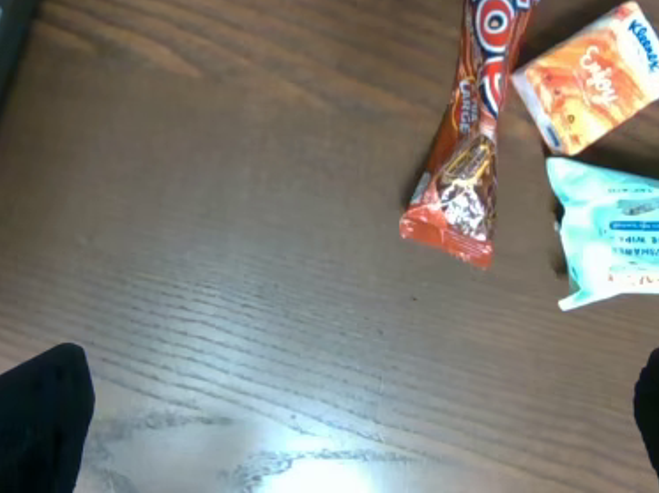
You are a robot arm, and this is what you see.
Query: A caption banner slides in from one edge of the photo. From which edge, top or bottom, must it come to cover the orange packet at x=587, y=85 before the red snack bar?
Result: Top
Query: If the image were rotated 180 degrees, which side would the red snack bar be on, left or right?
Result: Left
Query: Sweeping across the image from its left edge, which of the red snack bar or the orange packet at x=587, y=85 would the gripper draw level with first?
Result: The red snack bar
